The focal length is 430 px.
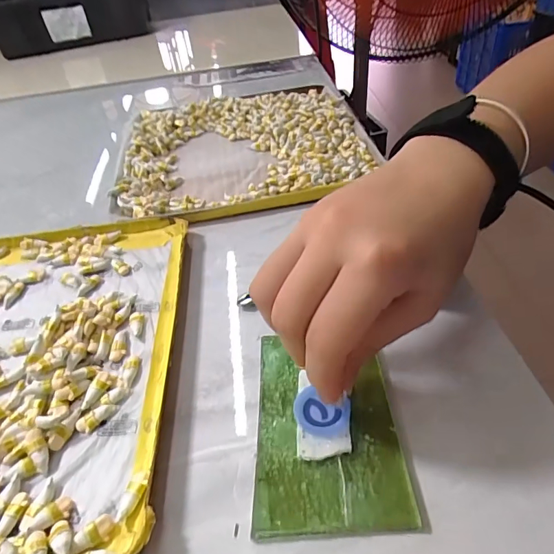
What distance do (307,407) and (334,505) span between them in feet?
0.148

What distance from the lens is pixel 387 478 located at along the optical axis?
189 millimetres

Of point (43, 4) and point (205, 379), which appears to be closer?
point (205, 379)

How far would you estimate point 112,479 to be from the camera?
203 millimetres

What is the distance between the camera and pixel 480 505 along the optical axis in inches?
7.15

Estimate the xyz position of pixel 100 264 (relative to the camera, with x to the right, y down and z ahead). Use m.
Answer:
(-0.130, -0.009, 0.318)

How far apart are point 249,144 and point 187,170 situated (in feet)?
0.235

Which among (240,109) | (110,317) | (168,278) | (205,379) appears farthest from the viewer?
(240,109)

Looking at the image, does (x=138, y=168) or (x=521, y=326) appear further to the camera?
(x=521, y=326)

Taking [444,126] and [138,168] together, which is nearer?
[444,126]

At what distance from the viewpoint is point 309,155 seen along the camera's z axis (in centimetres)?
40.7

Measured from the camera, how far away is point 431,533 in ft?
0.576

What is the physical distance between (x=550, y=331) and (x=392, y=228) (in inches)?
44.23

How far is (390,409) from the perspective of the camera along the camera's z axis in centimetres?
21.8

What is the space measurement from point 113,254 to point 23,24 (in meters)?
0.649

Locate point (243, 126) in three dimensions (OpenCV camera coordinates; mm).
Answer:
(-36, -163, 471)

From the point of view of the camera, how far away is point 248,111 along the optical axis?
1.597ft

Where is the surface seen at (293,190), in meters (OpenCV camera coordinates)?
(0.013, -0.072, 0.361)

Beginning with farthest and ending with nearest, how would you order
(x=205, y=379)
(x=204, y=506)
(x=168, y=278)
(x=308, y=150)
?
(x=308, y=150)
(x=168, y=278)
(x=205, y=379)
(x=204, y=506)

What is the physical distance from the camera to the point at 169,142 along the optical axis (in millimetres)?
459

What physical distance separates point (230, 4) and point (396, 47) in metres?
0.643

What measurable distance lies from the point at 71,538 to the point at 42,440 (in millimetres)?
54

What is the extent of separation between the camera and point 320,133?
42.4 cm
